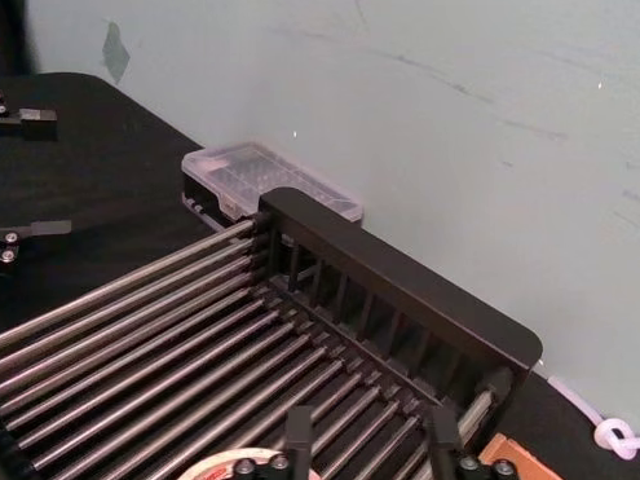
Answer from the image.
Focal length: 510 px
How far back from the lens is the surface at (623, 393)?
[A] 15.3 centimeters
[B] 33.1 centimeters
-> B
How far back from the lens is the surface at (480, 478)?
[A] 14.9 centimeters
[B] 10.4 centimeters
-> A
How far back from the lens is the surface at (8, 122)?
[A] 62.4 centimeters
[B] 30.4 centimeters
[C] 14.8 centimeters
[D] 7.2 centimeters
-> B
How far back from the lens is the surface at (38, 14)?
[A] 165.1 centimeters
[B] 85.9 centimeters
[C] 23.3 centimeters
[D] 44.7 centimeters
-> B
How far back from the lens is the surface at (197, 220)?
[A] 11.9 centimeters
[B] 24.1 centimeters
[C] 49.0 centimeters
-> C
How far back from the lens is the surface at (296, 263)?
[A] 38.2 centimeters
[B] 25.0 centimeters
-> A
